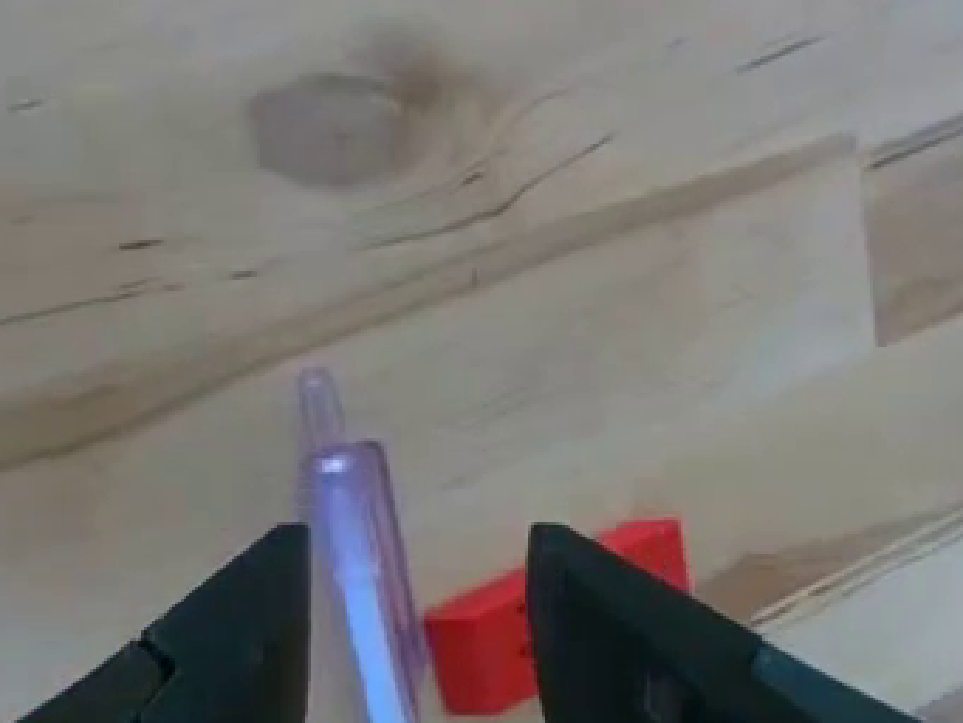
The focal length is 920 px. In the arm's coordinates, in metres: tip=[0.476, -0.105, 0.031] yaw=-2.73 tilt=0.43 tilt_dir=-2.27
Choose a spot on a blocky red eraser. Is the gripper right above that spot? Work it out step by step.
Blocky red eraser: at (489, 648)
Going straight down, the gripper lands at: (330, 501)
Error right in the image ≈ 0.028 m
Error up in the image ≈ -0.029 m
Image right, in the arm's axes = (cos(yaw), sin(yaw)) = (cos(-2.73), sin(-2.73)) = (-0.916, -0.400)
Image up, in the arm's axes = (-sin(yaw), cos(yaw)) = (0.400, -0.916)
Move = error right × image right + error up × image up = 0.028 × (-0.916, -0.400) + (-0.029) × (0.400, -0.916) = (-0.037, 0.015) m
New position = tip + move = (0.476, -0.105) + (-0.037, 0.015) = (0.439, -0.090) m
Length of the move = √((-0.037)² + 0.015²) = 0.040 m
Lined up (within 0.02 m)? 0.040 ≥ 0.02, so no
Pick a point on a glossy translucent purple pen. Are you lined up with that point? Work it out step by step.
Glossy translucent purple pen: at (374, 600)
Going straight down, the gripper lands at: (330, 501)
Error right in the image ≈ 0.007 m
Error up in the image ≈ -0.017 m
Image right, in the arm's axes = (cos(yaw), sin(yaw)) = (cos(-2.73), sin(-2.73)) = (-0.916, -0.400)
Image up, in the arm's axes = (-sin(yaw), cos(yaw)) = (0.400, -0.916)
Move = error right × image right + error up × image up = 0.007 × (-0.916, -0.400) + (-0.017) × (0.400, -0.916) = (-0.013, 0.013) m
New position = tip + move = (0.476, -0.105) + (-0.013, 0.013) = (0.463, -0.092) m
Length of the move = √((-0.013)² + 0.013²) = 0.018 m
Lined up (within 0.02 m)? 0.018 < 0.02, so yes
